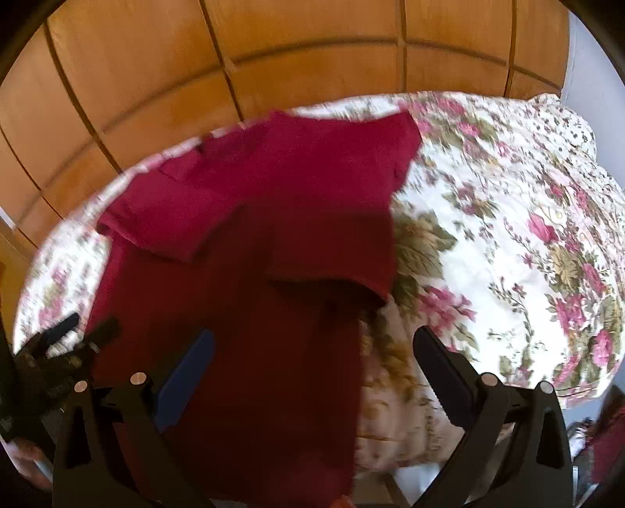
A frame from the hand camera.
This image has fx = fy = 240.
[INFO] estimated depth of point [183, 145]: 0.43 metres.
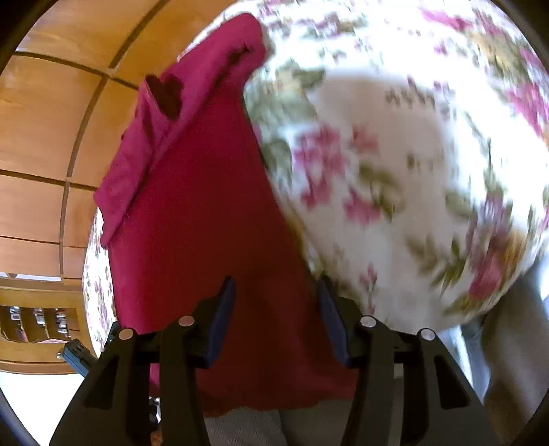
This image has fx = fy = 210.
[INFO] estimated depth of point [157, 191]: 0.22 metres.
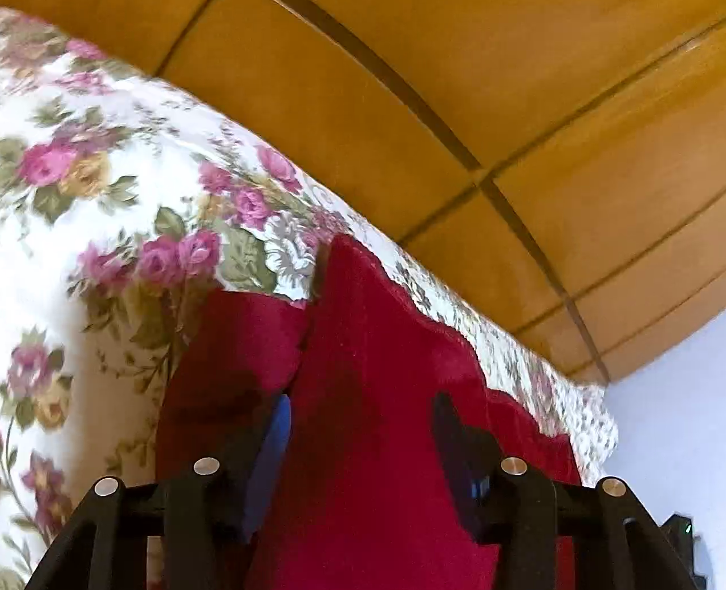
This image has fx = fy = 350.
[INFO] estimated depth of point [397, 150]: 0.39 metres.
